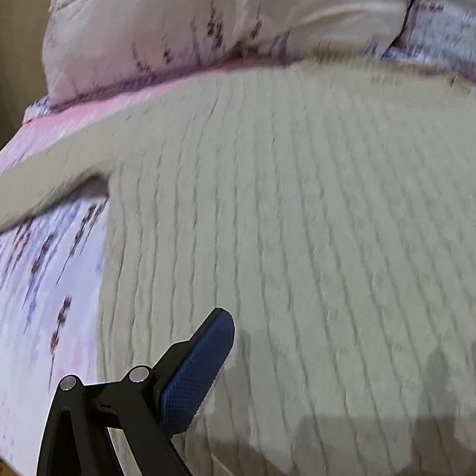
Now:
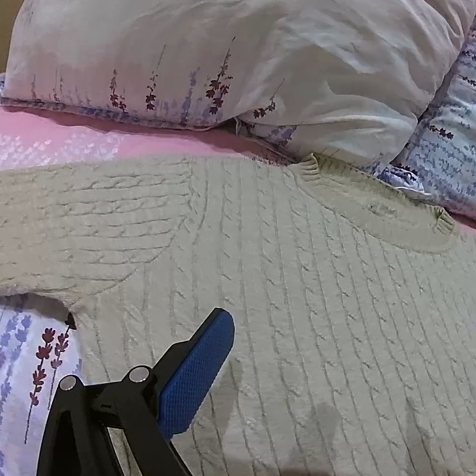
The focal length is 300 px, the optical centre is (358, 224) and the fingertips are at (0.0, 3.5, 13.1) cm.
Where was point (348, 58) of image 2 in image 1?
out of view
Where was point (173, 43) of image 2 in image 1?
[170, 6]
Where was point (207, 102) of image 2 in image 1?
[211, 39]
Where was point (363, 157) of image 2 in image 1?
[357, 41]
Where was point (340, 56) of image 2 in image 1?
out of view
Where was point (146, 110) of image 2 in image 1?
[166, 64]
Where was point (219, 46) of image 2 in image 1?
out of view
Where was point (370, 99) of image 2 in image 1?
out of view
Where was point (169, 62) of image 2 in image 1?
[171, 20]
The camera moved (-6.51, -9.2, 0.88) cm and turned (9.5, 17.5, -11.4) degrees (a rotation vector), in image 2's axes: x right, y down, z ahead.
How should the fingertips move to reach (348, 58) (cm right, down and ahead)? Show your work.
Match in image 1: out of view, so can't triangulate
Estimated depth ≈ 23.3 cm
Right of the camera ≈ -0.9 cm
Down from the camera ≈ -14.4 cm
From the fingertips = (right, down, depth) - fingertips = (-0.9, -14.4, 23.3) - (0.0, 3.5, 13.1) = (-0.9, -17.9, 10.2) cm
Between the fingers? no
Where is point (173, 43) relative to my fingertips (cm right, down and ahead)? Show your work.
Match in image 1: (170, 6)
Lens distortion: too large to triangulate
Estimated depth ≈ 17.1 cm
Right of the camera ≈ -14.6 cm
Down from the camera ≈ -14.3 cm
From the fingertips = (right, down, depth) - fingertips = (-14.6, -14.3, 17.1) - (0.0, 3.5, 13.1) = (-14.6, -17.8, 4.0) cm
Between the fingers? no
